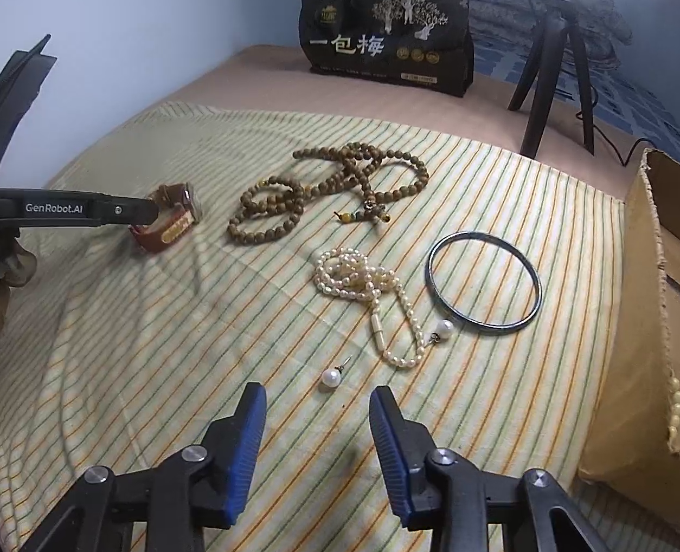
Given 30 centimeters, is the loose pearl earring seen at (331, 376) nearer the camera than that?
Yes
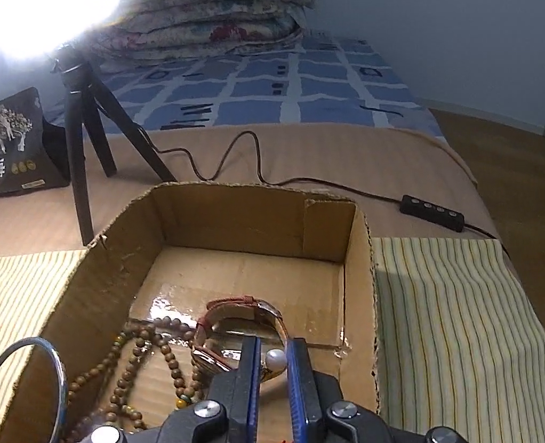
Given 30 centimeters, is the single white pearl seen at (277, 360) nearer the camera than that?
Yes
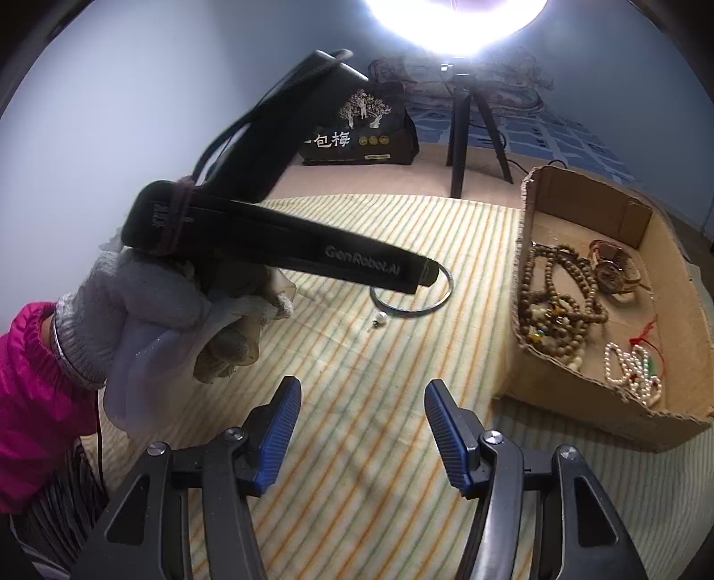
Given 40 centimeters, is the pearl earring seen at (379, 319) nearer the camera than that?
Yes
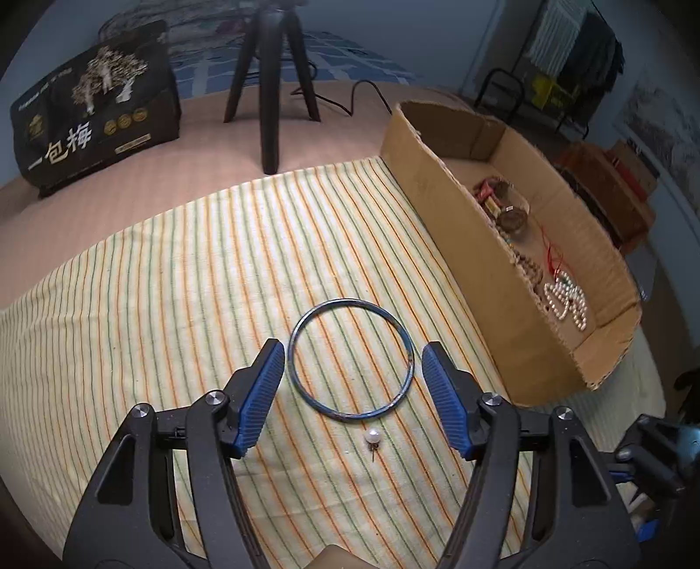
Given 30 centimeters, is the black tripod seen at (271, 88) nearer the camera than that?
Yes
